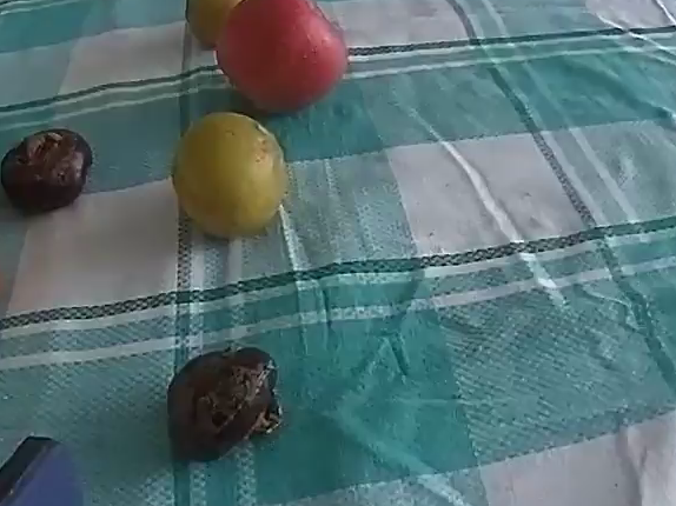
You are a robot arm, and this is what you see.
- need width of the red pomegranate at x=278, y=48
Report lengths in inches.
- 2.2 in
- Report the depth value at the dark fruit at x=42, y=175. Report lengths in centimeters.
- 31.3 cm
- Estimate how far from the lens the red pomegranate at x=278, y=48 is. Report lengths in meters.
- 0.342 m
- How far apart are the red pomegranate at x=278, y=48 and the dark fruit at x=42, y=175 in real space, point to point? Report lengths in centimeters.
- 12.9 cm
